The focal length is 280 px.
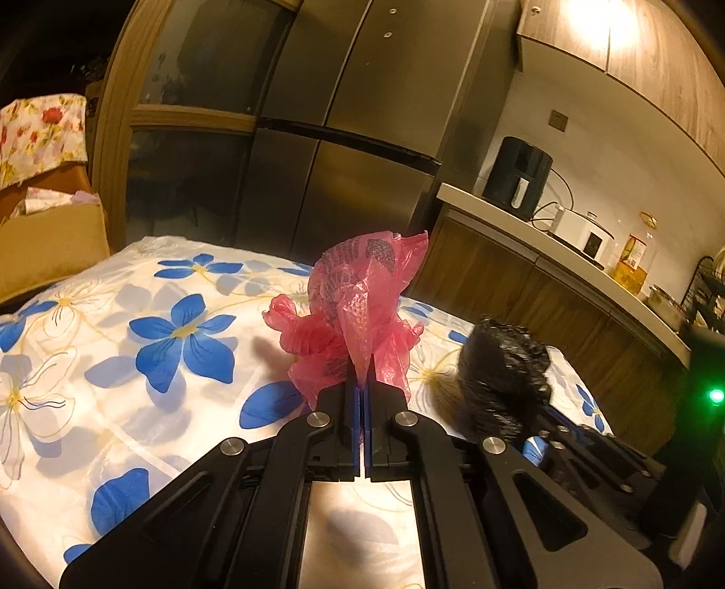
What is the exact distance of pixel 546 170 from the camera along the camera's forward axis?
2.769 ft

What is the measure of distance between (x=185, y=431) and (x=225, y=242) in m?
1.175

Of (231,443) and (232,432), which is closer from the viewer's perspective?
(231,443)

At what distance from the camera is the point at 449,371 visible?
0.857 feet

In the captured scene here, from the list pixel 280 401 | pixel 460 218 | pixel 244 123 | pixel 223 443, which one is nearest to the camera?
pixel 223 443

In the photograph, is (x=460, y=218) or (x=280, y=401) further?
(x=460, y=218)

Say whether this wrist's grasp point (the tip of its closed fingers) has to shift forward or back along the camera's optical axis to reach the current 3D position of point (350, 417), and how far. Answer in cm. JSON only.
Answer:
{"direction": "back", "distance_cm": 4.7}

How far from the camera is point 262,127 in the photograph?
860 millimetres

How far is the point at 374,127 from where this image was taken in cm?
65.4

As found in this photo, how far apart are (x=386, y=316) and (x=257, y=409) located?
10.2cm

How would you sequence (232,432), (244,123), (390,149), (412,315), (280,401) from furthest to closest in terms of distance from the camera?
(244,123)
(390,149)
(412,315)
(280,401)
(232,432)

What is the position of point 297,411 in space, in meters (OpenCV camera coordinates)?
(-0.041, 0.074, 0.167)

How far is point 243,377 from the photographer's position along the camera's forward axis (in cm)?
17.3

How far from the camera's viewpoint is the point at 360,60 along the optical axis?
596mm

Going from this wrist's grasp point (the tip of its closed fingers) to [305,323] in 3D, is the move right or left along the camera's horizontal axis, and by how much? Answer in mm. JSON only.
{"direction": "left", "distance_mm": 29}

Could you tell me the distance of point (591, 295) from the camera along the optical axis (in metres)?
0.595

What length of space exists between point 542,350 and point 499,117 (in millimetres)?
1291

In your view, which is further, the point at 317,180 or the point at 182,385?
the point at 317,180

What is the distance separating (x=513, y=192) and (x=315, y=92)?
0.762 metres

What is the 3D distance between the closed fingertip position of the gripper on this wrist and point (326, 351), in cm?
2.0

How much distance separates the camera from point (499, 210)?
66.5cm

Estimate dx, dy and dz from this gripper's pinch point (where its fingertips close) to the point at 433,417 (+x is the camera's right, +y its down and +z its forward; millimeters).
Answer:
(56, 59, 67)

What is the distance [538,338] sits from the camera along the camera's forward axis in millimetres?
711

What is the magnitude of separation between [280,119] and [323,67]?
0.240 metres

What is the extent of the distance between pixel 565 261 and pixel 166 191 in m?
1.309

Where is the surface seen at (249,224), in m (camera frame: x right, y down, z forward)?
(-0.429, -0.280, 0.996)

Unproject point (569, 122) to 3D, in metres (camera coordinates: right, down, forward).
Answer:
(0.961, -0.802, 0.825)
